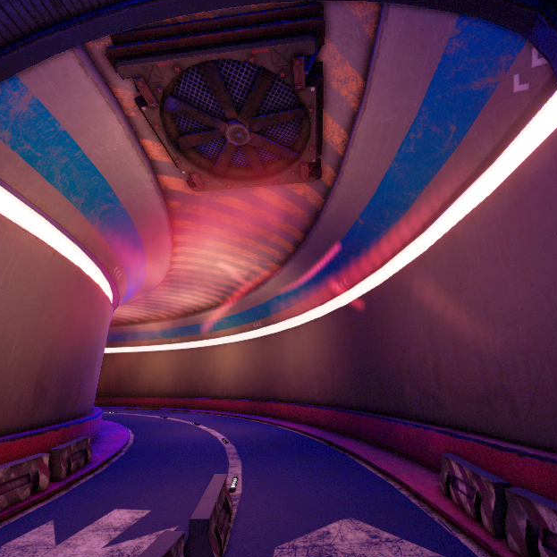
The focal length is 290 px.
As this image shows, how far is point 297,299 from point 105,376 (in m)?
36.0

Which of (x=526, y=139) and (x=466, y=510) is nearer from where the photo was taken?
(x=466, y=510)

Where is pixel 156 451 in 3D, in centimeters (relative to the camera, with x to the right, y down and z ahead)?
(-554, 791, 1301)

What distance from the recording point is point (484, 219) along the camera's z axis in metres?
8.11

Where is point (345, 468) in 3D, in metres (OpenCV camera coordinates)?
(2.41, 6.81, 10.18)

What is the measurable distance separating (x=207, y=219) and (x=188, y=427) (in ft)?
48.6

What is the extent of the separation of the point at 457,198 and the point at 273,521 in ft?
34.6

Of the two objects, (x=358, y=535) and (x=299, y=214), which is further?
(x=299, y=214)

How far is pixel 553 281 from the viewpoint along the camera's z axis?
603 cm

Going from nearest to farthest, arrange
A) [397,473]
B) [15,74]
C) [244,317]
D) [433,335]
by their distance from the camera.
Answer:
1. [15,74]
2. [397,473]
3. [433,335]
4. [244,317]

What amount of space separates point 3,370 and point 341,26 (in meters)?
14.0

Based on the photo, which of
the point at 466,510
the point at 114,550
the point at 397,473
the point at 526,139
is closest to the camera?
the point at 114,550

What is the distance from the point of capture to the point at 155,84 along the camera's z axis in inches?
325

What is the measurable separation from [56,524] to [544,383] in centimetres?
1116

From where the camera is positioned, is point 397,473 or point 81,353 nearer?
point 397,473

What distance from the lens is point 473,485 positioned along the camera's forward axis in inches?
240

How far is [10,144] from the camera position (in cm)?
833

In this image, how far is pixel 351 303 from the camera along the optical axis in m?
17.8

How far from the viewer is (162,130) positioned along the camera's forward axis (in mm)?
9833

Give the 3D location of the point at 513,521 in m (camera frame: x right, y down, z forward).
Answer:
(4.03, 4.16, 4.82)

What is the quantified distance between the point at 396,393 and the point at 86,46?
650 inches

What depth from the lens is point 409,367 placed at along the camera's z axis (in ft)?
39.3

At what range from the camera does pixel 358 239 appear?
15.1 meters
